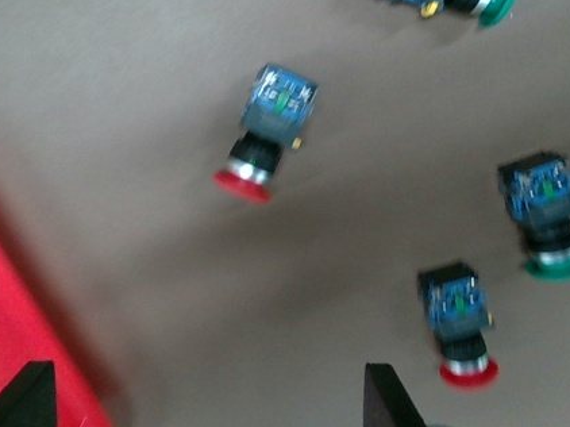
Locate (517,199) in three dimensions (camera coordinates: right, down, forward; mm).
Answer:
(149, -10, 346)

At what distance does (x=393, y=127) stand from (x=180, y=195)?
0.476 feet

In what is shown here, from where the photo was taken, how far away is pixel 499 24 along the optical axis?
13.10 inches

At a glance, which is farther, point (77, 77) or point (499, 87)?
point (499, 87)

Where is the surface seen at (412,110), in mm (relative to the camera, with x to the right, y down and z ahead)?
(82, -67, 341)

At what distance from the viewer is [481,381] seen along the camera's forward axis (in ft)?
1.200

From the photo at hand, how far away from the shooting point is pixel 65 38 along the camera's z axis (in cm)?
29.9

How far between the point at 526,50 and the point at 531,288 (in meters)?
0.165

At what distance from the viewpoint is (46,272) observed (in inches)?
13.27

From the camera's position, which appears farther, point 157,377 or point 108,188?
point 157,377

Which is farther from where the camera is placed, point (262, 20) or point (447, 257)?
point (447, 257)

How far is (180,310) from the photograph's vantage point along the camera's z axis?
0.357m

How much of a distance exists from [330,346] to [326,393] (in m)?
0.038

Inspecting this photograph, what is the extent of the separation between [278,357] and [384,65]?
211mm

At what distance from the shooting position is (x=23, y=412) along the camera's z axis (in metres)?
0.128

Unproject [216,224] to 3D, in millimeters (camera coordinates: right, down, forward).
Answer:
(-45, 7, 345)

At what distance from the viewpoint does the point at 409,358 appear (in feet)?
1.281

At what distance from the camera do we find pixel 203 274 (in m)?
0.353

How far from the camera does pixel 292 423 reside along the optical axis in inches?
15.46

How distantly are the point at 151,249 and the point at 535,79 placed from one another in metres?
0.274

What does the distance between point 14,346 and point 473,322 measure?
304mm

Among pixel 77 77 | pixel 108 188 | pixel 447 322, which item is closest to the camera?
pixel 77 77

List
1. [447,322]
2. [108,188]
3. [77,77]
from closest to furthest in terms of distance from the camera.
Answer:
[77,77] → [108,188] → [447,322]
